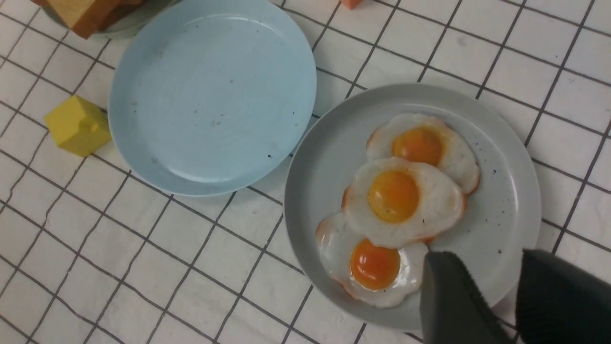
How wide is the yellow block, so I know how far to open the claw? Use m. -> 0.048
Estimate the real-world distance between the yellow block at [77, 122] and the grey plate at [495, 231]. Use m. -> 0.350
